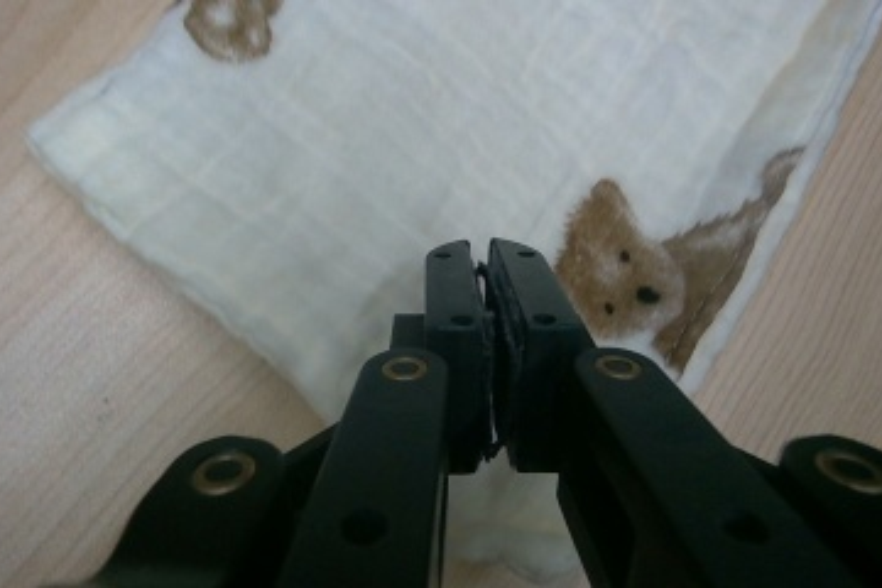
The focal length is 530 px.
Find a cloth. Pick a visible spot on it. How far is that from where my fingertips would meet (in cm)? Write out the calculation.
Where the fingertips would meet: at (488, 303), depth ≈ 11.2 cm
Cloth: at (317, 135), depth ≈ 12.3 cm
Forward = object depth - fingertip depth = 12.3 - 11.2 = 1.1 cm
Right of the fingertips ≈ -3.9 cm
Down from the fingertips ≈ -3.9 cm
Total distance = sqrt(forward^2 + right^2 + down^2) = sqrt(1.1^2 + (-3.9)^2 + (-3.9)^2) = 5.6 cm
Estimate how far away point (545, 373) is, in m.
0.08
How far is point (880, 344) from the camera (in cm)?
13.3
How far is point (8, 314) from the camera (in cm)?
10.5
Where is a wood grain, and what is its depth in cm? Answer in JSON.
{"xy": [84, 373], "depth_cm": 10.5}
